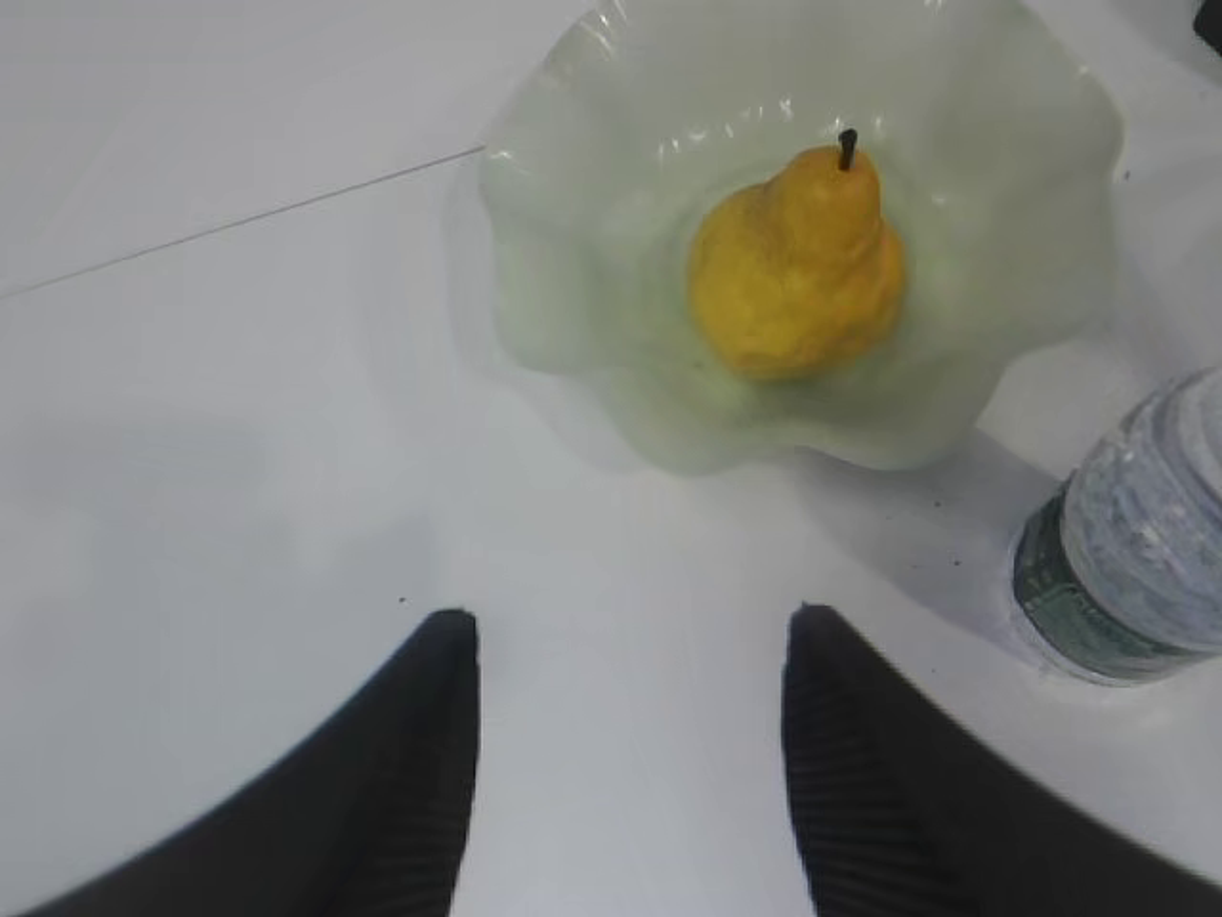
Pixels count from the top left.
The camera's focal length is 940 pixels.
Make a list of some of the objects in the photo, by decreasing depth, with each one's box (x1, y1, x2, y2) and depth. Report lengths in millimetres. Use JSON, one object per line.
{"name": "pale green bowl", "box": [481, 0, 1123, 472], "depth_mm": 349}
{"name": "yellow pear", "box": [687, 130, 905, 380], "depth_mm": 301}
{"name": "clear glass jar", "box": [1014, 367, 1222, 684], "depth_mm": 216}

